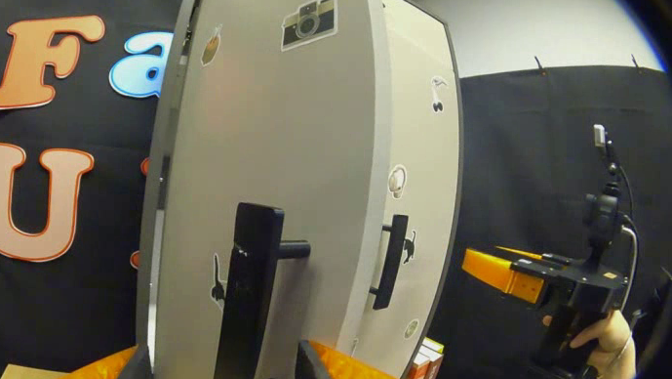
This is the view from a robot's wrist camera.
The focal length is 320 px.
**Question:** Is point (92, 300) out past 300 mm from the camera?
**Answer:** yes

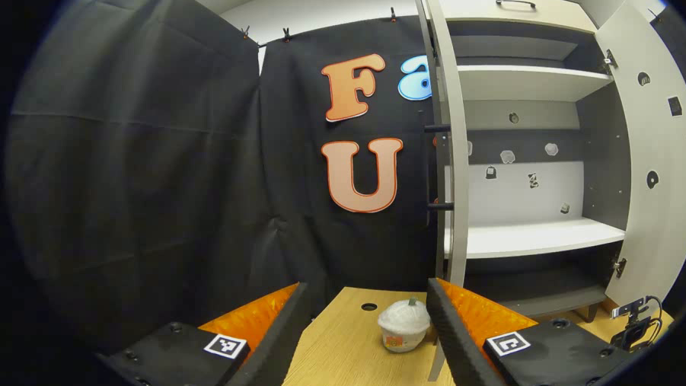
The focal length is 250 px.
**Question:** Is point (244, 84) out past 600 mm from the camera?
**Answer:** yes

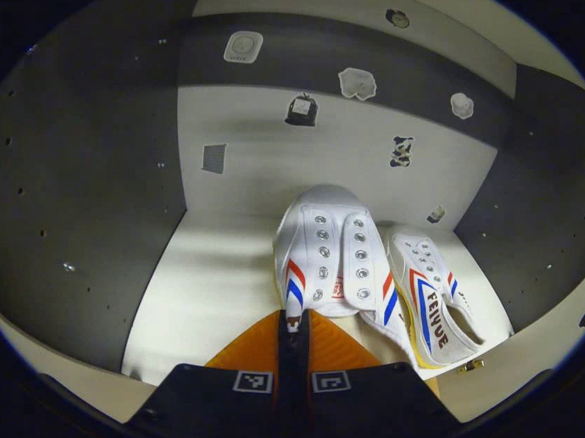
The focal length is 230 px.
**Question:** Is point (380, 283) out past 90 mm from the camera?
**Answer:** yes

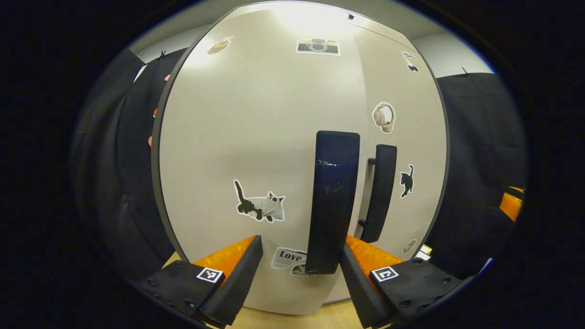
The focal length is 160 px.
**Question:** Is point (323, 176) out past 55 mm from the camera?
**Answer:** yes

